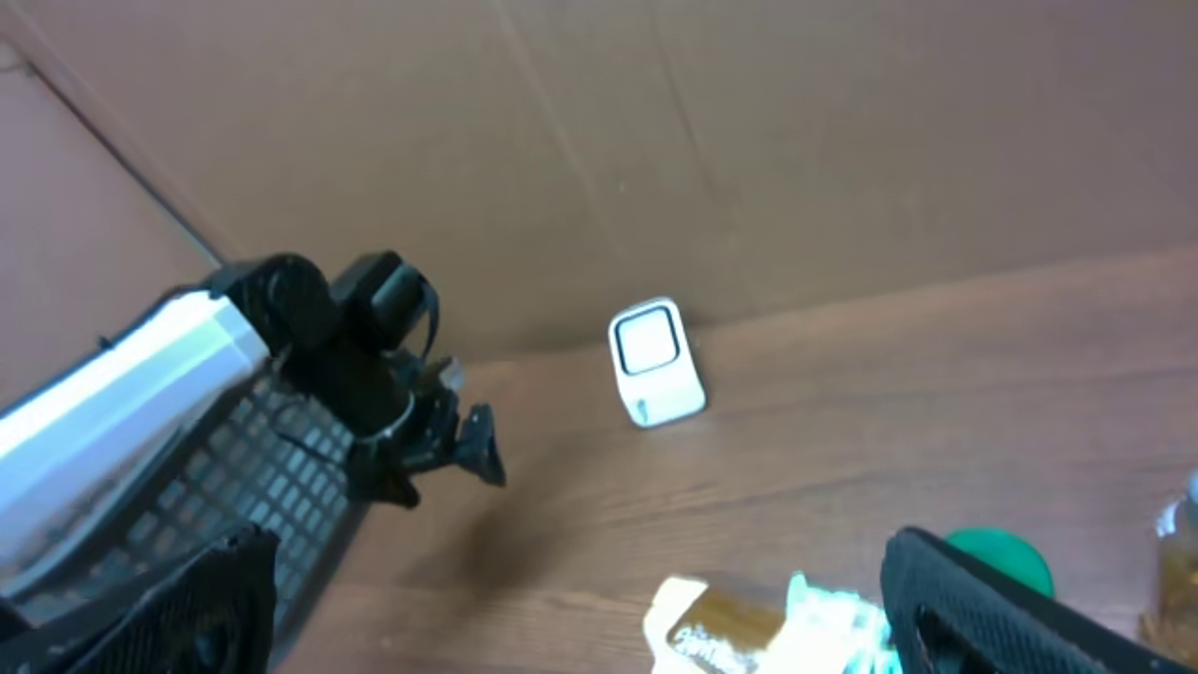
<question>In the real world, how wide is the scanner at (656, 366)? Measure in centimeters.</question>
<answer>about 8.8 cm</answer>
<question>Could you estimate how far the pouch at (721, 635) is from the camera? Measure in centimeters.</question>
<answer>about 43.2 cm</answer>
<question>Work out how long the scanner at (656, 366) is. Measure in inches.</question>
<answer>about 5.7 in</answer>
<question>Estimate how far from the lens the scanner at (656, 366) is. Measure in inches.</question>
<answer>about 27.2 in</answer>
